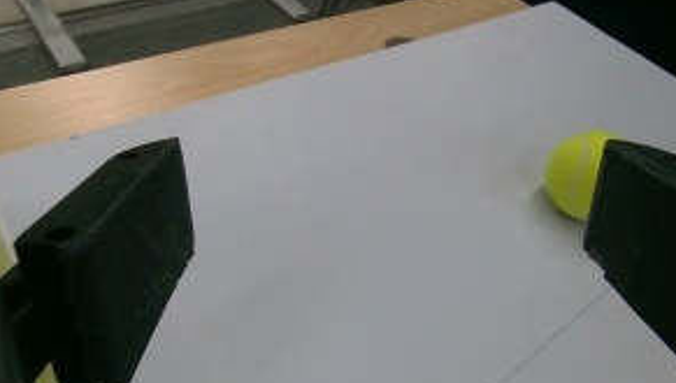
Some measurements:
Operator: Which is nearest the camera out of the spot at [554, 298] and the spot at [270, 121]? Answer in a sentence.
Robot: Between the spot at [554, 298] and the spot at [270, 121], the one that comes first in depth is the spot at [554, 298].
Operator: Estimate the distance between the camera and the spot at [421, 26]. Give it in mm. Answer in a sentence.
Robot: The spot at [421, 26] sits 615 mm from the camera.
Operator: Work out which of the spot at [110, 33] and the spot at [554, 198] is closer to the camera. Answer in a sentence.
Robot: In this photo, of the spot at [110, 33] and the spot at [554, 198], the one closer to the camera is the spot at [554, 198].
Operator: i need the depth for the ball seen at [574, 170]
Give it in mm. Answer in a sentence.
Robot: From the lens, the ball seen at [574, 170] is about 350 mm away.
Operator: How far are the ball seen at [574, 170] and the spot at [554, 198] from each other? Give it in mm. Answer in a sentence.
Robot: From the ball seen at [574, 170] to the spot at [554, 198] it is 29 mm.
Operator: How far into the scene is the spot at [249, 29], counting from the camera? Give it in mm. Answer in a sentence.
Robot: The spot at [249, 29] has a depth from the camera of 1907 mm.
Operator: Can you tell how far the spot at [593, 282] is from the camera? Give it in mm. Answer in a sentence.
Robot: Looking through the camera, the spot at [593, 282] is about 343 mm away.
